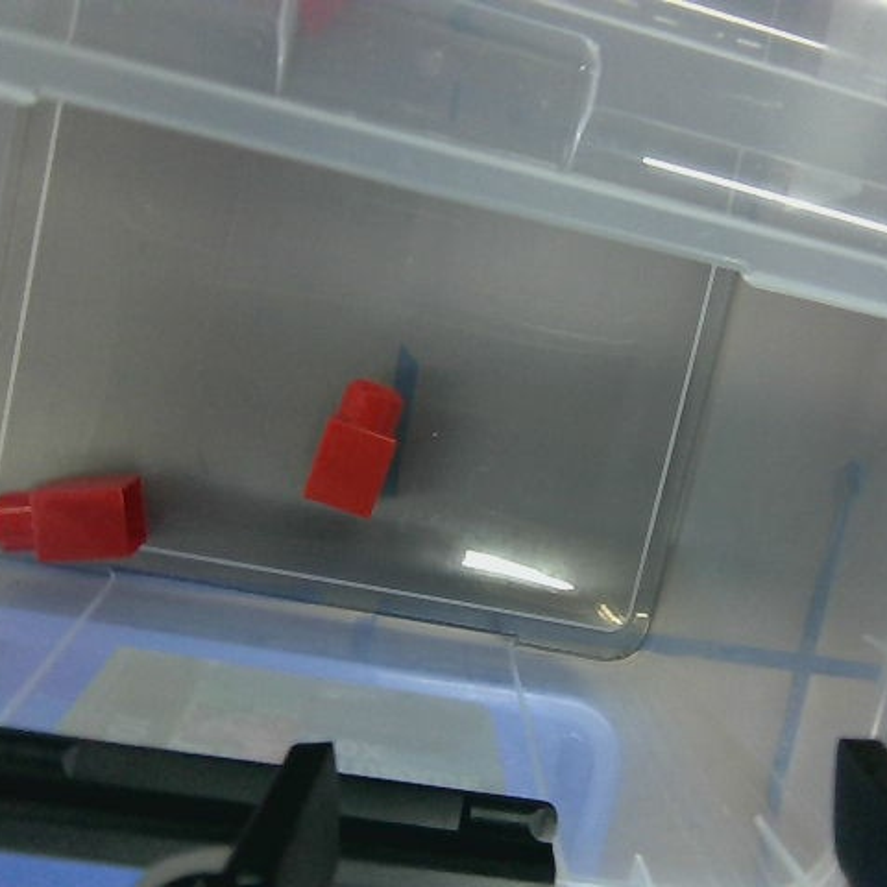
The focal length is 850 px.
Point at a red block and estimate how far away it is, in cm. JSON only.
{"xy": [357, 448], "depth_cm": 36.5}
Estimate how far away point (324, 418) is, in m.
0.396
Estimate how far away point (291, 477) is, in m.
0.397
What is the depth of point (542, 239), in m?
0.403
